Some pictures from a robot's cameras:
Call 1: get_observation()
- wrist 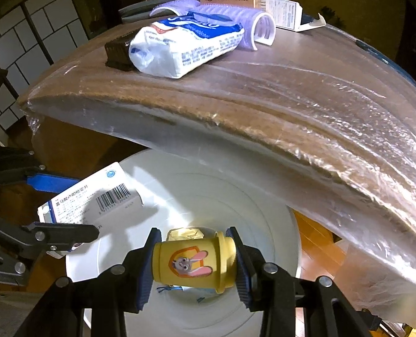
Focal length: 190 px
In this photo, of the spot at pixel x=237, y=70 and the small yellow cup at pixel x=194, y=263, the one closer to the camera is the small yellow cup at pixel x=194, y=263.
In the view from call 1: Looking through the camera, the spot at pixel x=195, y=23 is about 104 millimetres away.
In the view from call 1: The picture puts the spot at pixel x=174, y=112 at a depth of 96 millimetres.
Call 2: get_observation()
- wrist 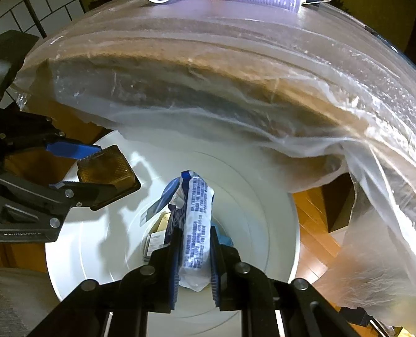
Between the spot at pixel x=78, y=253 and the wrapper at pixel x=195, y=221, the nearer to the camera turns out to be the wrapper at pixel x=195, y=221.
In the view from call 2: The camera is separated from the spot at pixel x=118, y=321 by 39 millimetres.
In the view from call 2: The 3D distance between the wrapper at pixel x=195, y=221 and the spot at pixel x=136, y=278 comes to 45 millimetres.
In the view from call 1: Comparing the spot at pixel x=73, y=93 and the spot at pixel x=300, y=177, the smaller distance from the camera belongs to the spot at pixel x=300, y=177.
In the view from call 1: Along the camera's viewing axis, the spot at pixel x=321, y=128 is 80 millimetres out.
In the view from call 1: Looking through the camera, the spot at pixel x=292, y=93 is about 97 millimetres away.
